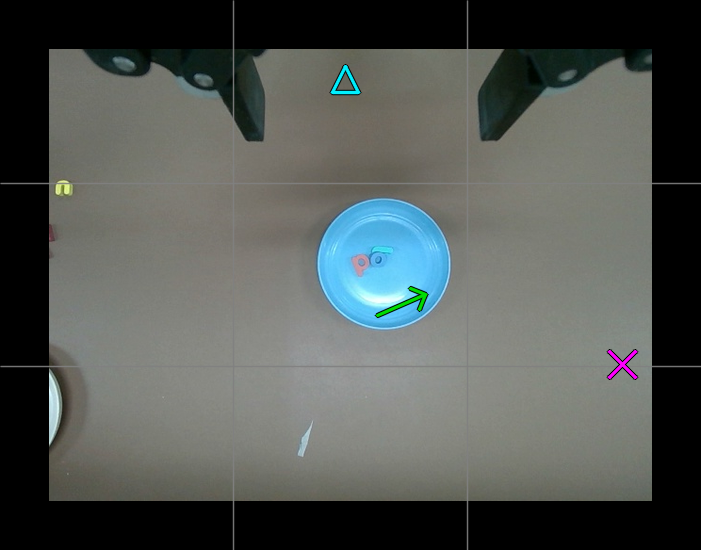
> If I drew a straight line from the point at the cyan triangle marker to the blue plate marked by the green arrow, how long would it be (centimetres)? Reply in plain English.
The straight-line distance between the point at the cyan triangle marker and the blue plate marked by the green arrow is 37.8 cm.
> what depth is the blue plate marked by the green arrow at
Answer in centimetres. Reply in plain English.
Along the camera's viewing axis, the blue plate marked by the green arrow is 55.4 cm out.
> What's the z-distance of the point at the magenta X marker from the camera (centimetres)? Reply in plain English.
The picture puts the point at the magenta X marker at a depth of 54.6 cm.
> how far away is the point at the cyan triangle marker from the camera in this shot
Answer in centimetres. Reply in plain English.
Measured from the camera, the point at the cyan triangle marker is 60.4 cm away.
